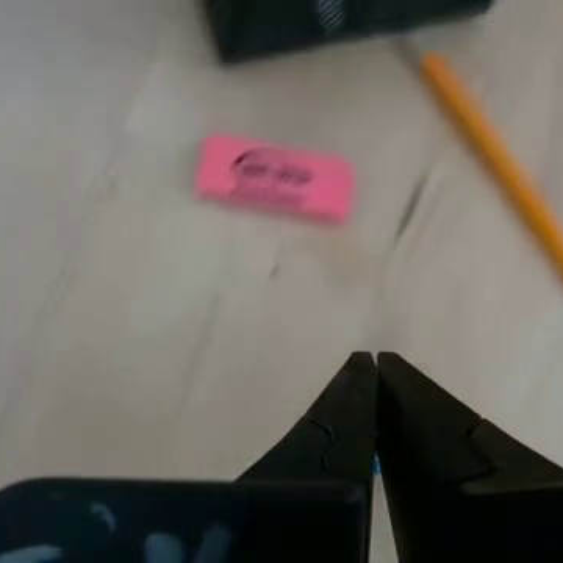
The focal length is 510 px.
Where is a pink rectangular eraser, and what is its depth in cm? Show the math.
Pixel: (255, 174)
Edges: (200, 164), (352, 192)
Apparent size = √((352 - 200)² + (192 - 164)²) = 155 px
True size ≈ 5.1 cm
Distance = focal length · true size / apparent size = 510 · 5.1 / 155 = 16.8 cm
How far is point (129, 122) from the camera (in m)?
0.164
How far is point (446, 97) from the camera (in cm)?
18.6
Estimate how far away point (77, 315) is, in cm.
15.4
